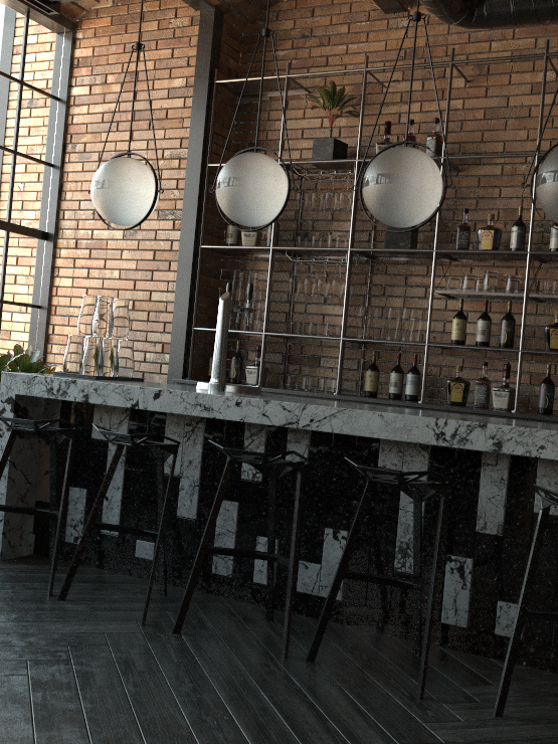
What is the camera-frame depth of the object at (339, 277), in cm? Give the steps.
Opposite edges: (345, 255), (337, 297)
Physical size across the view ≈ 27.5 cm
Size in the image = √((345 - 337)² + (297 - 255)²) = 43 px
Focal length ≈ 890 px
Depth = focal length · physical size / size in the image = 890 · 27.5 / 43 = 569.2 cm
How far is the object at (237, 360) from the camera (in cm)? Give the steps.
Opposite edges: (237, 341), (236, 384)
Physical size across the view ≈ 30.1 cm
Size in the image = √((237 - 236)² + (384 - 341)²) = 43 px
Depth = focal length · physical size / size in the image = 890 · 30.1 / 43 = 623.0 cm
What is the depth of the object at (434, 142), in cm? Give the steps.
Opposite edges: (436, 117), (434, 159)
Physical size across the view ≈ 26.8 cm
Size in the image = √((436 - 434)² + (159 - 117)²) = 42 px
Depth = focal length · physical size / size in the image = 890 · 26.8 / 42 = 567.9 cm
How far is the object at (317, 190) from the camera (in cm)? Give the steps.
Opposite edges: (321, 170), (320, 210)
Physical size across the view ≈ 25.8 cm
Size in the image = √((321 - 320)² + (210 - 170)²) = 40 px
Depth = focal length · physical size / size in the image = 890 · 25.8 / 40 = 574.0 cm
